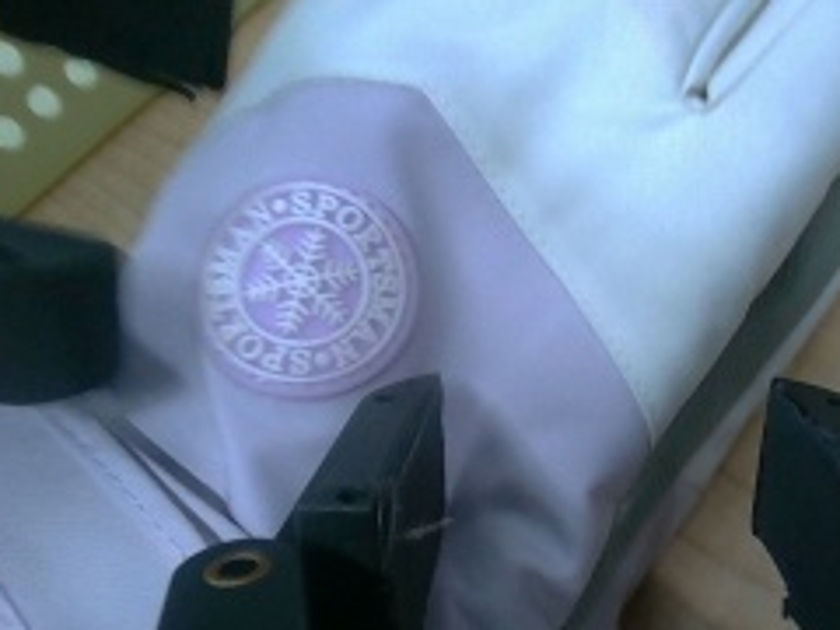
- Toward the round lilac snowflake badge: must the glove shift left or right in the frame?
- Left.
- Is the width of the round lilac snowflake badge shorter than 0.05 m? True or false?
- True.
